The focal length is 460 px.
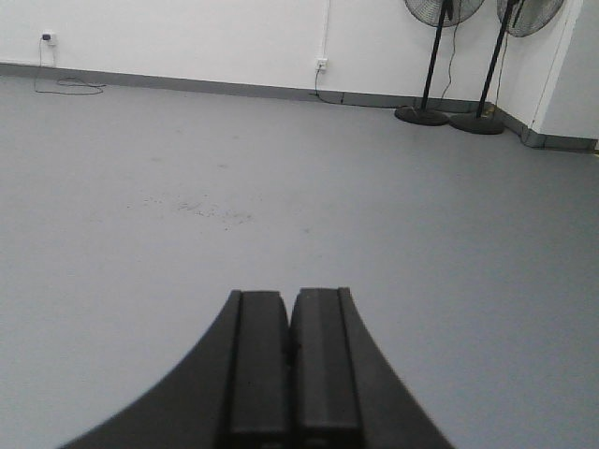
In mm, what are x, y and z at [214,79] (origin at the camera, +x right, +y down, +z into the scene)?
(-591, -986, 3707)

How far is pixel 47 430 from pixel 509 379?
120.6cm

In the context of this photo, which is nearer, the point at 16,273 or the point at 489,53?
the point at 16,273

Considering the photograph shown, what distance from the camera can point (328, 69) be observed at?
11.998 ft

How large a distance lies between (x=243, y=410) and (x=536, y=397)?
4.737ft

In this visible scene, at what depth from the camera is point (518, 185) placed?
2.55m

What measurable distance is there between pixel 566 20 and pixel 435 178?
1383 millimetres

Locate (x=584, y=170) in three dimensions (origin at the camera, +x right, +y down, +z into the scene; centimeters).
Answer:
(180.8, -19.8, 284.9)

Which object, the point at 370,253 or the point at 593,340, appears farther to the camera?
the point at 370,253

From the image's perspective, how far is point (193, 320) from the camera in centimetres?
142.7

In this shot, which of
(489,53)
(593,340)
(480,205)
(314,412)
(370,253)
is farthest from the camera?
(489,53)

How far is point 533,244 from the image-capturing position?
2.00 metres

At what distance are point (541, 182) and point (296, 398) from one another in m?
2.90

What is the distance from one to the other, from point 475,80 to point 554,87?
74.5 cm

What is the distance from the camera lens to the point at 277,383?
106 millimetres

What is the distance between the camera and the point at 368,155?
279.1 centimetres

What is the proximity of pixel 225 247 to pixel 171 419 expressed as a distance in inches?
67.91

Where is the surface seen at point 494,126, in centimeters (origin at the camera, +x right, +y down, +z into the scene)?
(151.9, -56.4, 343.3)

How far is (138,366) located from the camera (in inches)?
49.48

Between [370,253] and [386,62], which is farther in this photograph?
[386,62]

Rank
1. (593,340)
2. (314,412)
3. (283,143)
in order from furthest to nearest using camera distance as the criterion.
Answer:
(283,143)
(593,340)
(314,412)

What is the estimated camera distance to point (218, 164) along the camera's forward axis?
2.50 m

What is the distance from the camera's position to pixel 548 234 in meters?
2.09
